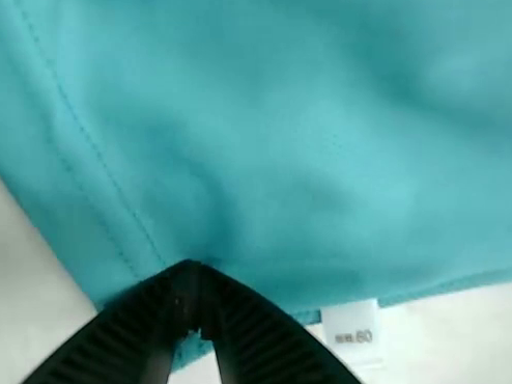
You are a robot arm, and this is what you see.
<question>30 millimeters wide hole, the small white tag near (350, 325) pass or not
Write 1 for yes and 0 for no.</question>
<answer>1</answer>
